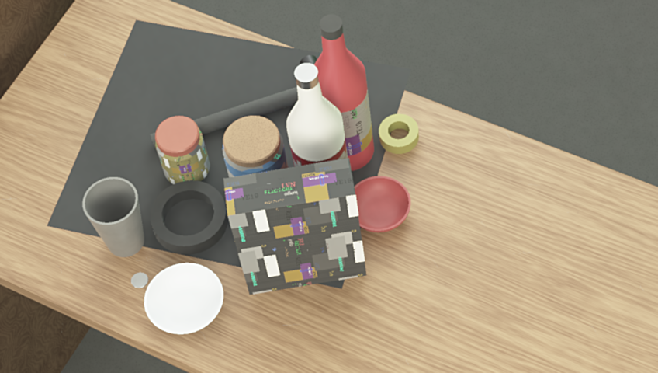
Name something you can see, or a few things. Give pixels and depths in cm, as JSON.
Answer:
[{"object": "cup", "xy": [113, 208], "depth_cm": 224.3}]

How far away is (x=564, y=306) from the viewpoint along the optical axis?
2151 millimetres

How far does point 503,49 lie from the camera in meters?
3.442

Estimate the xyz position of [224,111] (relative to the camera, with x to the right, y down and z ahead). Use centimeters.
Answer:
(-15.6, -11.2, 234.4)

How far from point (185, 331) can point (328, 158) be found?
306 mm

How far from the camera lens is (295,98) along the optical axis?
7.707ft

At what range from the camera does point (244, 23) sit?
3.542 m

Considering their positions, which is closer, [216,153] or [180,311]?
[180,311]

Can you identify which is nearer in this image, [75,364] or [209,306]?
[209,306]

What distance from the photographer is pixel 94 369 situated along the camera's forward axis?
10.217ft

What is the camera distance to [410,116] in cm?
233.9

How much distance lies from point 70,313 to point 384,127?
52.8 centimetres

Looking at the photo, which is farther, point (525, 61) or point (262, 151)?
point (525, 61)

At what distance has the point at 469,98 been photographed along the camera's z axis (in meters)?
3.381

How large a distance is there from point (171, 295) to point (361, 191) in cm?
30.9

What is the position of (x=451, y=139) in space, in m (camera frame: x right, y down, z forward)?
(0.181, -0.069, 2.312)

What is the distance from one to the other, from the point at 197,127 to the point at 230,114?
4.06 inches

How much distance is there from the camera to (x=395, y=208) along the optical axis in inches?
88.67
